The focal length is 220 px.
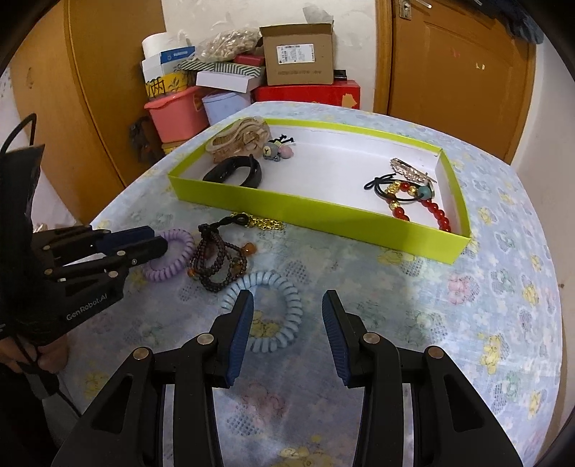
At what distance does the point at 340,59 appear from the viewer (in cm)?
66.0

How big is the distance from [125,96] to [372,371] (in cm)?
99.6

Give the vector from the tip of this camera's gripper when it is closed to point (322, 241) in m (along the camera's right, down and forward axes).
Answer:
(0.026, -0.036, 0.037)

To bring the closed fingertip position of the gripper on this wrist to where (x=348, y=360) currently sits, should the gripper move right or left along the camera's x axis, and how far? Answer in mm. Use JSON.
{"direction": "right", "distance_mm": 21}

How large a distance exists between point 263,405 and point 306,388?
2.6 centimetres

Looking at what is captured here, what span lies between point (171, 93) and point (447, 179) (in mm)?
891

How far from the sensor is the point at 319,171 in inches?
8.85

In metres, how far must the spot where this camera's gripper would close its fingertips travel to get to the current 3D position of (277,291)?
0.016

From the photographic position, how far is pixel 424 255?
0.146m

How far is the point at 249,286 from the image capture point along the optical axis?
5.68 inches

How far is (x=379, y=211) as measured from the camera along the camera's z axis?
0.180 m

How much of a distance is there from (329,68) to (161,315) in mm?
842

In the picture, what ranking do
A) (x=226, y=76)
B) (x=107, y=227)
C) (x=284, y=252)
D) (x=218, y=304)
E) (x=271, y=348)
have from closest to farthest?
(x=271, y=348) → (x=218, y=304) → (x=284, y=252) → (x=107, y=227) → (x=226, y=76)

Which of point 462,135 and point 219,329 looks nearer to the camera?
point 219,329

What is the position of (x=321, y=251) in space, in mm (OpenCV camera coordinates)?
(26, 8, 160)

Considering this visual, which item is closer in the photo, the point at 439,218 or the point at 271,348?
the point at 271,348

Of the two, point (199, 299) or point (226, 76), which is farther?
point (226, 76)

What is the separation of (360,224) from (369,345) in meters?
0.095

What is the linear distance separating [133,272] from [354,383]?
0.189 m

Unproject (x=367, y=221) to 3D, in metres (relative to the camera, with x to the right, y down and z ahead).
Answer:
(0.056, -0.013, 0.145)

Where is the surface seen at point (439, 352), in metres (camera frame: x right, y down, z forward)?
(0.058, 0.043, 0.061)

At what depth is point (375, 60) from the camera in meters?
0.626

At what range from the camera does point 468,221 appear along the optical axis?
4.90 inches

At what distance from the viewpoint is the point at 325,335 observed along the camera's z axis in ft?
0.400

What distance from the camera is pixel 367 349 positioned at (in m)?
0.070

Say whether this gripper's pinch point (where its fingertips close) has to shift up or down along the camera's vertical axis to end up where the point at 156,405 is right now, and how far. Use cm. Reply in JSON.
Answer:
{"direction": "down", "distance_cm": 1.9}

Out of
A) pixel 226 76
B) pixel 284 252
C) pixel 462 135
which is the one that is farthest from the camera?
pixel 462 135
